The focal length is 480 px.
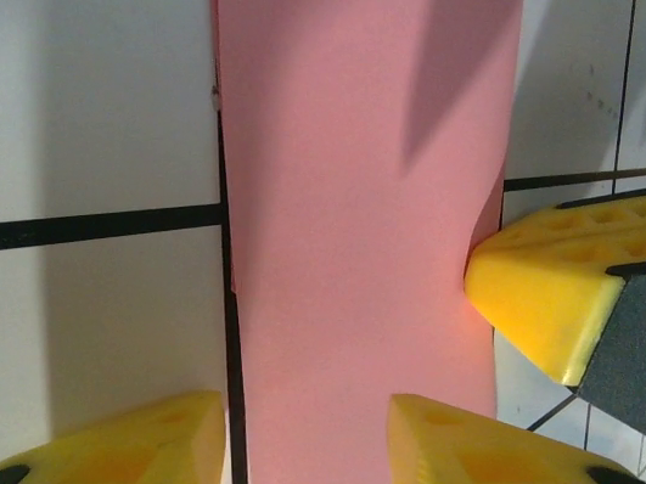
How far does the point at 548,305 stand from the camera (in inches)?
4.97

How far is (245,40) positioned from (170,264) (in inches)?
1.69

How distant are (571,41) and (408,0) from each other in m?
0.09

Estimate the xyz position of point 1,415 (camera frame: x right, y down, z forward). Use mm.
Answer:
(-48, 26, 69)

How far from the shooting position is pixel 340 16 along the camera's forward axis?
10.1 centimetres

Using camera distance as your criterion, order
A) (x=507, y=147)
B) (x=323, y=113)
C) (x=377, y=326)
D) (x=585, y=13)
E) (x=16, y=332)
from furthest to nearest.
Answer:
(x=585, y=13), (x=507, y=147), (x=377, y=326), (x=323, y=113), (x=16, y=332)

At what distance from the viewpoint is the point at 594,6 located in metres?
0.18

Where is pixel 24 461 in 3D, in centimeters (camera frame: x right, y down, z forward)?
(-4.1, 3.0, 6.4)

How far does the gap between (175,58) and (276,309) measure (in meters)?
0.05

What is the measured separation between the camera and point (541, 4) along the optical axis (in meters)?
0.16

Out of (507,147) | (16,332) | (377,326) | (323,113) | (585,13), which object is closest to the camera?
(16,332)

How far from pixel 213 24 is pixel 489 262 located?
0.10 m

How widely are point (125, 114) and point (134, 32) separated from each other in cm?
1.3

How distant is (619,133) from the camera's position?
21.9cm

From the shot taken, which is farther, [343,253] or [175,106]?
[343,253]

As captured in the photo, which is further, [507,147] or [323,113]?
[507,147]

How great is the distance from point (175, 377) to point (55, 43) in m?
0.06

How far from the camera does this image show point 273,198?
0.317 feet

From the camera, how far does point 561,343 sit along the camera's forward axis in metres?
0.12

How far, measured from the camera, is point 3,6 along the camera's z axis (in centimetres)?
6.2

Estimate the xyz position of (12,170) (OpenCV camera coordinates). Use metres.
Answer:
(-0.044, -0.010, 0.065)

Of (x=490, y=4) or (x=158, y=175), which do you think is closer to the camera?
(x=158, y=175)

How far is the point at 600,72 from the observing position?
195 millimetres
